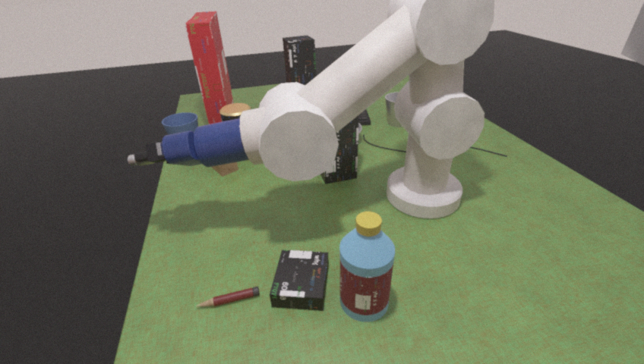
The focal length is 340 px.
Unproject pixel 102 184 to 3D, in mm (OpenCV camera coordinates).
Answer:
(-1382, 17, 2124)

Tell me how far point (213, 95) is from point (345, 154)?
40.5 centimetres

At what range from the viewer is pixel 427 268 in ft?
1.72

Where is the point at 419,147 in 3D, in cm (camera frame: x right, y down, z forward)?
(16.9, -6.0, 58.2)

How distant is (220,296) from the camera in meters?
0.48

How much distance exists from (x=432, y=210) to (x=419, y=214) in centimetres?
2.5

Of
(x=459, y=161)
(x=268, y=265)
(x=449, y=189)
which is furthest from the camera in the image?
(x=459, y=161)

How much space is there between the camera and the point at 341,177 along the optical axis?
28.63 inches

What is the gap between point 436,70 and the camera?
495 millimetres

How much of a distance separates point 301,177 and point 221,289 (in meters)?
0.21

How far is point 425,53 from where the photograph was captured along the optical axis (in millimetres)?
457

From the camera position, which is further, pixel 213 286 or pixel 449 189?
pixel 449 189

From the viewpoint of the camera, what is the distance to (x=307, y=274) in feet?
1.59

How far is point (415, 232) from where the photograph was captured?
1.945 feet

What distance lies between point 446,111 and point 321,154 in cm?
20.7

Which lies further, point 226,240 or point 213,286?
point 226,240

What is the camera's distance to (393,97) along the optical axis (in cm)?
96.5

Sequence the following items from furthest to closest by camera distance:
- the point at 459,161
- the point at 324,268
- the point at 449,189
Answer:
the point at 459,161
the point at 449,189
the point at 324,268

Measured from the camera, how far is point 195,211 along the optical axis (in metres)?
0.66

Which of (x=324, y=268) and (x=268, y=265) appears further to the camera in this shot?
(x=268, y=265)

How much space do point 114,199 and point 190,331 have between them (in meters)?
1.86

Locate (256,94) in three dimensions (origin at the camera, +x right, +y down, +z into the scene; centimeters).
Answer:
(-23.7, -31.6, 121.5)

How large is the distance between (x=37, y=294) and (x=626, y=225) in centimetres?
197.6
